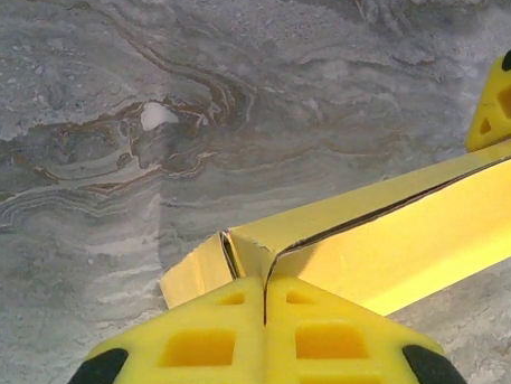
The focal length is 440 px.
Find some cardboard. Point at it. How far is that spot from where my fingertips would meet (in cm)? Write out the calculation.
Where the fingertips would meet: pixel (261, 302), depth ≈ 9.3 cm
Cardboard: pixel (381, 245), depth ≈ 10.2 cm
Ahead = object depth - fingertip depth = 10.2 - 9.3 = 0.9 cm
Right of the fingertips ≈ 2.8 cm
Down from the fingertips ≈ -1.0 cm
Straight-line distance = √(ahead² + right² + down²) = √(0.9² + 2.8² + (-1.0)²) = 3.1 cm
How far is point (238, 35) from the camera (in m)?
0.306
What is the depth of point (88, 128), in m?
0.247
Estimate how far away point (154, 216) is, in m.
0.236
